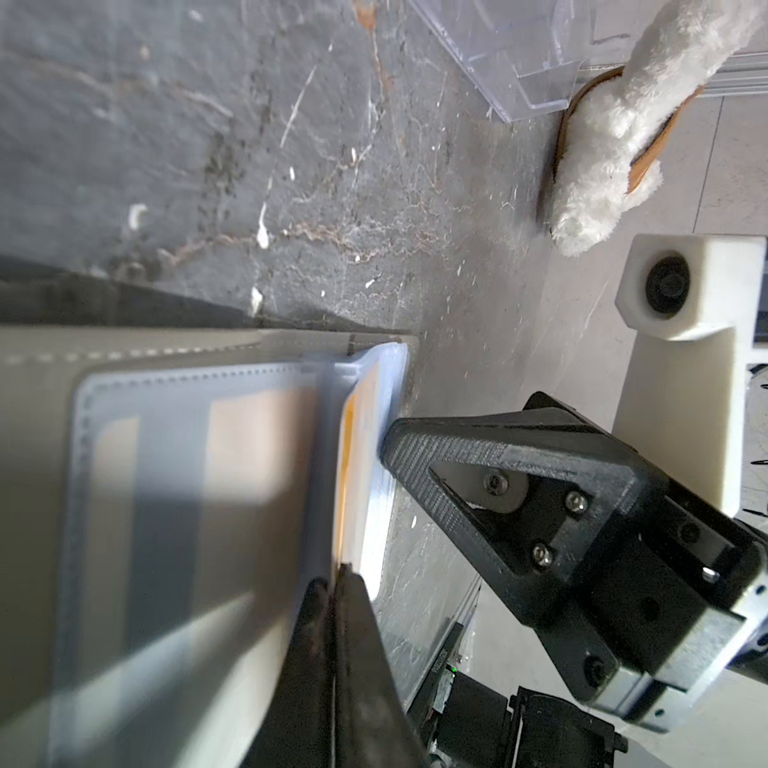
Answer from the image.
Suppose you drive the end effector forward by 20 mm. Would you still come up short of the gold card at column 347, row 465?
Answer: Yes.
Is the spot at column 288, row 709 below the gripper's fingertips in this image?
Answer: Yes.
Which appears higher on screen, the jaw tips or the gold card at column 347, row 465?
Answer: The gold card at column 347, row 465.
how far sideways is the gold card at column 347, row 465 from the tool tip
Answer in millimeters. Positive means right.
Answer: 3
